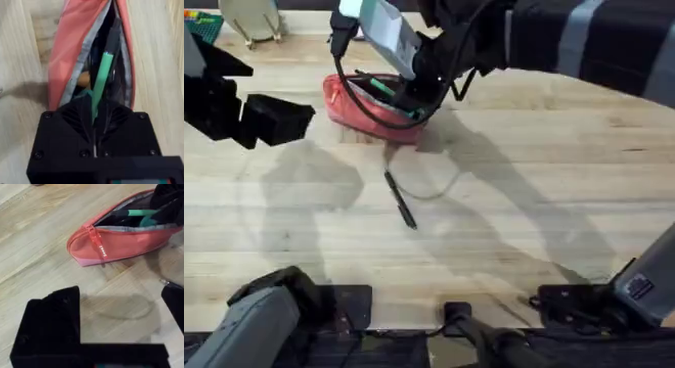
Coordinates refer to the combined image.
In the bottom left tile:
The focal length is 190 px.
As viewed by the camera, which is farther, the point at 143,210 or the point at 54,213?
the point at 54,213

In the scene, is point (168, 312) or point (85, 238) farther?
point (168, 312)

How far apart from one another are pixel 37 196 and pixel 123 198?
0.217m

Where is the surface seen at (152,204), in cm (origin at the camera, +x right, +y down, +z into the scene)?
(10.5, -12.4, 33.4)

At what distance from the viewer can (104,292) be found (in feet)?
1.370

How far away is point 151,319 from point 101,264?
0.160 m

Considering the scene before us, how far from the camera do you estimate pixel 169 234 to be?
35.5 cm

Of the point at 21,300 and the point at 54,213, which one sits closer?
the point at 21,300

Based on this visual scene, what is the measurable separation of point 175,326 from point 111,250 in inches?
8.11

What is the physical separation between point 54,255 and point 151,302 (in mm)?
242

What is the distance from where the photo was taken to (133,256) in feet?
1.409

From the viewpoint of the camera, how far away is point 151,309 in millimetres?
407

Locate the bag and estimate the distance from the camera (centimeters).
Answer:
(121, 240), 35.9 centimeters

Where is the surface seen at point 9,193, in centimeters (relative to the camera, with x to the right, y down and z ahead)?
(-21.6, -21.5, 47.5)

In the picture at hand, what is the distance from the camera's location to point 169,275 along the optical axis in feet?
1.372

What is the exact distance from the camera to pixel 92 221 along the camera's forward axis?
1.151 ft

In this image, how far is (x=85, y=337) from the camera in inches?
15.81

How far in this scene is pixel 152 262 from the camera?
42.5 centimetres
